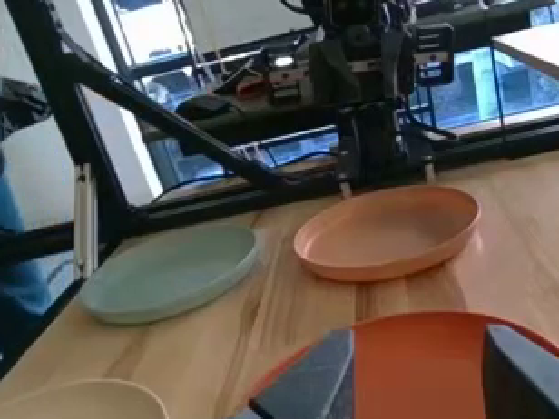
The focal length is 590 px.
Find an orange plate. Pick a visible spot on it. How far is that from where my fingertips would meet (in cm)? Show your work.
Where the fingertips would meet: pixel (421, 352), depth ≈ 10.9 cm
Orange plate: pixel (394, 231), depth ≈ 61.4 cm
Ahead = object depth - fingertip depth = 61.4 - 10.9 = 50.5 cm
Right of the fingertips ≈ 2.1 cm
Down from the fingertips ≈ -4.0 cm
Straight-line distance = √(ahead² + right² + down²) = √(50.5² + 2.1² + (-4.0)²) = 50.7 cm
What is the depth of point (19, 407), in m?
0.419
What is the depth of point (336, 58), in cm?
53.0
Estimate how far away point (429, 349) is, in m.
0.391
